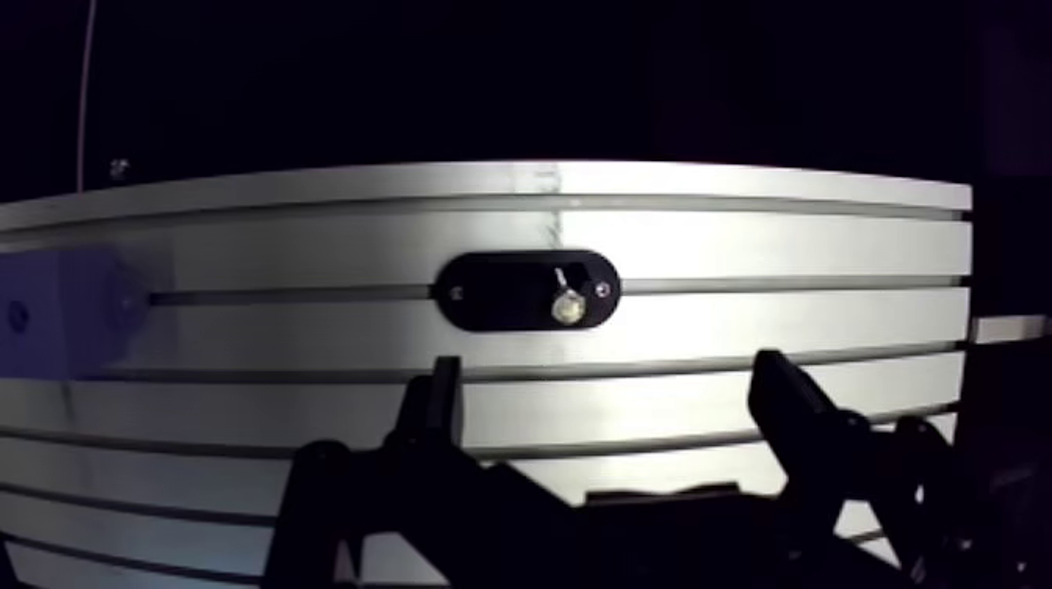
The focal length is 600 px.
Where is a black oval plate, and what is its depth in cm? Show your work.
Pixel: (492, 293)
Endpoints: (429, 290), (622, 290)
Span in the image = 622 - 429 = 193 px
Actual span ~ 10.9 cm
Distance = focal length * actual span / span in the image = 600 * 10.9 / 193 = 33.9 cm
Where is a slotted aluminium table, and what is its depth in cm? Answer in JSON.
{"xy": [736, 237], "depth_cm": 34.8}
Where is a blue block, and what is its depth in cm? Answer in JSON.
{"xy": [55, 307], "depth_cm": 26.7}
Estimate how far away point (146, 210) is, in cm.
33.2
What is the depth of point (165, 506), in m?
0.358
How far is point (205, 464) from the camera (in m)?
0.352
